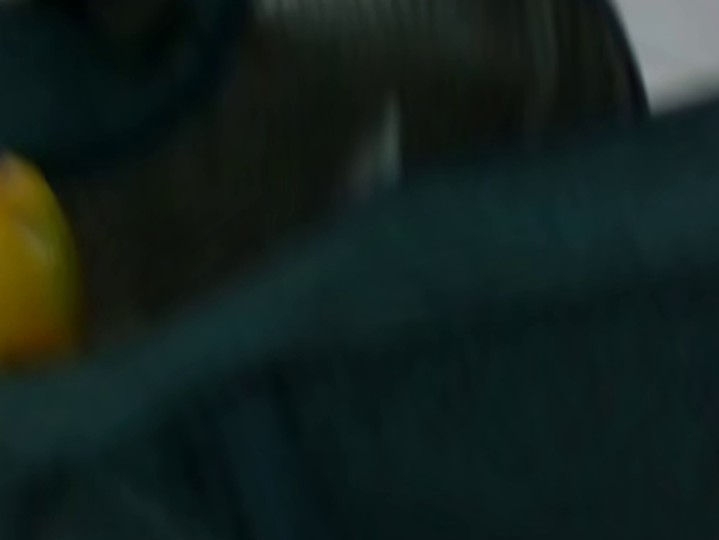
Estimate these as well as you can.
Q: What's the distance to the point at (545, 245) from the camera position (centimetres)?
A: approx. 23.9 cm
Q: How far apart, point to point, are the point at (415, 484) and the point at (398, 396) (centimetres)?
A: approx. 2.1 cm
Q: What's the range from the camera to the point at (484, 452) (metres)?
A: approx. 0.249 m
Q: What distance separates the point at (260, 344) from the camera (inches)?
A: approx. 9.2 in
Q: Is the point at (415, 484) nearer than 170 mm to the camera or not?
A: nope
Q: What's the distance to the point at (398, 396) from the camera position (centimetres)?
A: approx. 24.0 cm
